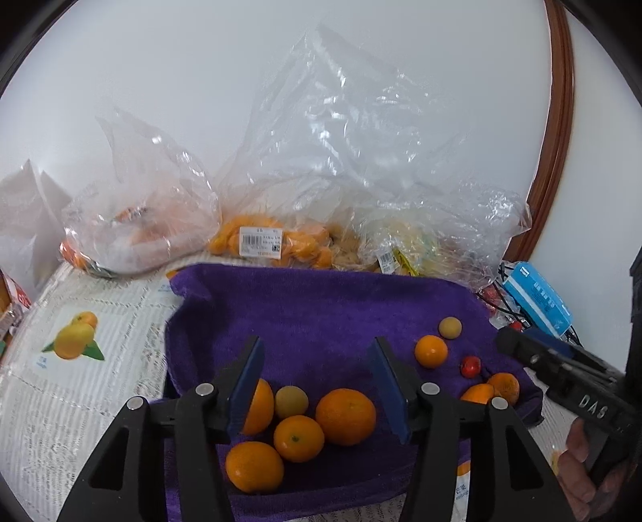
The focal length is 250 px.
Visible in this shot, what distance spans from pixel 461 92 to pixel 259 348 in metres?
0.509

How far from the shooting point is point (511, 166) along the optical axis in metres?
0.403

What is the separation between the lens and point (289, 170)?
0.150 m

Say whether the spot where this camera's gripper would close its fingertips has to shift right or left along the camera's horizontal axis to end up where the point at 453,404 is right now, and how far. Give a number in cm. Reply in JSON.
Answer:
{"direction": "right", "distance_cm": 4.6}

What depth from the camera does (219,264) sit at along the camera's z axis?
0.753 feet

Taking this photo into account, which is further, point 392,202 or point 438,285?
point 438,285

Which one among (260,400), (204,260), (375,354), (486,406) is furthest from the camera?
(204,260)

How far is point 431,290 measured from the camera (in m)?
0.298

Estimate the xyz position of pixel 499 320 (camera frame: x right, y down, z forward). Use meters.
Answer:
(0.294, 0.067, 0.315)

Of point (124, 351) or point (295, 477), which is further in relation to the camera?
point (124, 351)

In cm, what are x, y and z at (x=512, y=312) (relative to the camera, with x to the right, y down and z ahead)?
(31.1, 5.2, 29.9)

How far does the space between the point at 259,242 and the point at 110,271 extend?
7.43 inches

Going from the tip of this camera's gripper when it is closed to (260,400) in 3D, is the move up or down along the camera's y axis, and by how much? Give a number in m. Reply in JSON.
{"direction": "down", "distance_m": 0.042}

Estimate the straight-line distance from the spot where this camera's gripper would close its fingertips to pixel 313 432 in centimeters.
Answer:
5.5

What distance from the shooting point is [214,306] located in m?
0.208

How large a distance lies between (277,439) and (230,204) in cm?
19.9

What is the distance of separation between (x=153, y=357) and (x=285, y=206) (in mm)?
205

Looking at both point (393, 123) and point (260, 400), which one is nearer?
point (260, 400)

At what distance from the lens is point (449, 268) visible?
28.6cm

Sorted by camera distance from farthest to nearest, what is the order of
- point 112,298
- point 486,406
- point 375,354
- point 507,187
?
point 507,187 > point 112,298 > point 375,354 > point 486,406

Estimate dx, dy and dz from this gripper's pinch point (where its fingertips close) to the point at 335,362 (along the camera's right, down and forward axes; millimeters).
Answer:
(16, 38, 76)

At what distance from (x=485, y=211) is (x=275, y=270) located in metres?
0.208

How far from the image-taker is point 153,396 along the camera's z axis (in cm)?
14.1

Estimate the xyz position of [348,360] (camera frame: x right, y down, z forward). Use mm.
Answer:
(27, 72, 210)

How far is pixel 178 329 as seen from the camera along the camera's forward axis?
6.15 inches

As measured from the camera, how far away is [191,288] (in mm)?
181

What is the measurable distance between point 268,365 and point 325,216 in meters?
0.194
